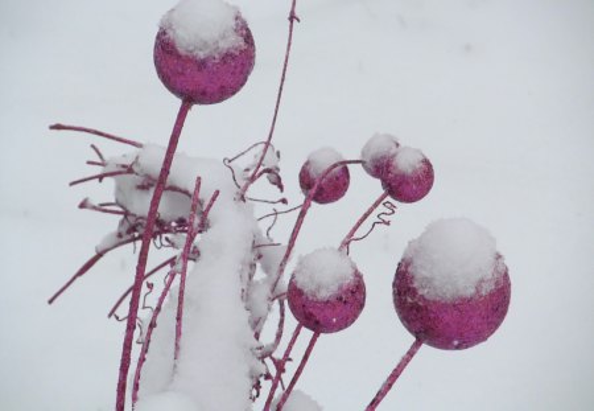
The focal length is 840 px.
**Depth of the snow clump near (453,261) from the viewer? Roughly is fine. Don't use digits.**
thirty-six centimetres

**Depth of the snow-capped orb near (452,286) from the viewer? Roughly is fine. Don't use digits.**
thirty-six centimetres

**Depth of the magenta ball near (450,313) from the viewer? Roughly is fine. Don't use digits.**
thirty-six centimetres

